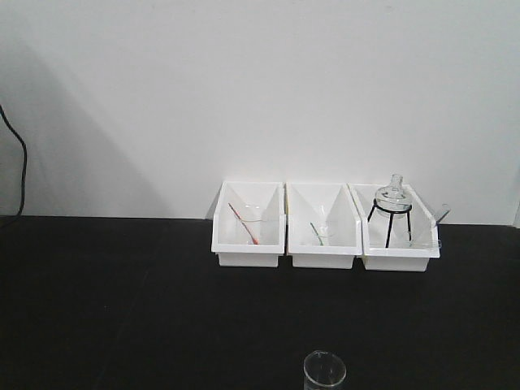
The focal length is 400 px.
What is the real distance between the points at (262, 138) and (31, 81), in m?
0.562
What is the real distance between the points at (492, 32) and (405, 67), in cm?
18.4
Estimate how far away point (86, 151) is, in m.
1.018
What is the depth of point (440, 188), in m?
1.027
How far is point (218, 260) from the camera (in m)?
0.880
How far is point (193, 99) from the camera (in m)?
0.947
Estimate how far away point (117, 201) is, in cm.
107.1
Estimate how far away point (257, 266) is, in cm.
87.7
